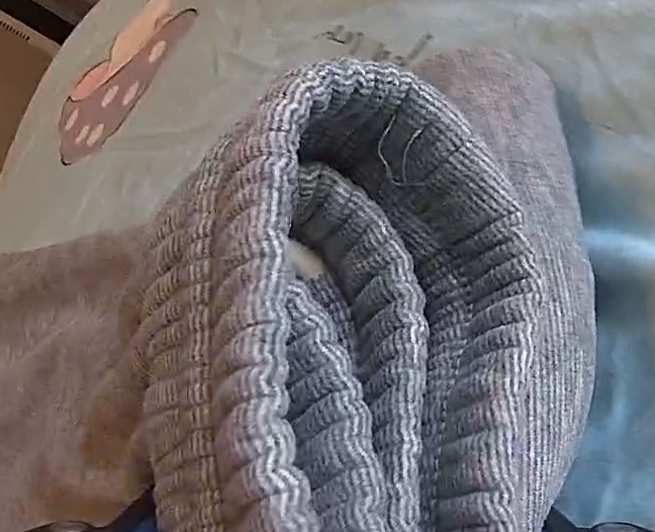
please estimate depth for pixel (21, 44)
166.5 centimeters
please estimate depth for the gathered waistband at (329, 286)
11.2 centimeters
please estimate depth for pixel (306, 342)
10.6 centimeters
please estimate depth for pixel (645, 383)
14.2 centimeters
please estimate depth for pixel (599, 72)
18.6 centimeters
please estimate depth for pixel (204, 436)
9.6 centimeters
